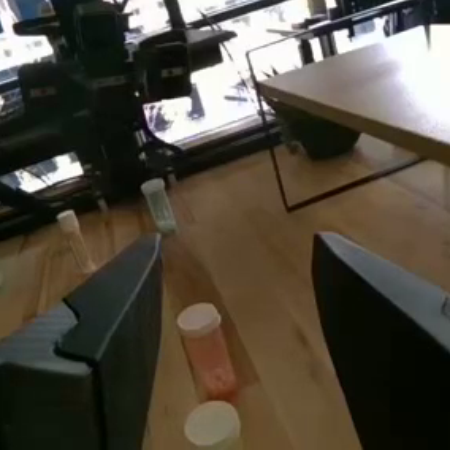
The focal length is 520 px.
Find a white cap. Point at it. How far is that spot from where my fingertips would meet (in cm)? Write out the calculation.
Where the fingertips would meet: pixel (247, 254), depth: about 10.9 cm
White cap: pixel (213, 419), depth: about 24.4 cm
Ahead = object depth - fingertip depth = 24.4 - 10.9 = 13.5 cm
Right of the fingertips: about -0.3 cm
Down from the fingertips: about 10.1 cm
Distance = sqrt(ahead^2 + right^2 + down^2) = sqrt(13.5^2 + (-0.3)^2 + 10.1^2) = 16.9 cm
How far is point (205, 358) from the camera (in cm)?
32.8
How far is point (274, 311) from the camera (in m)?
0.412
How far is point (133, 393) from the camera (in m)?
0.076
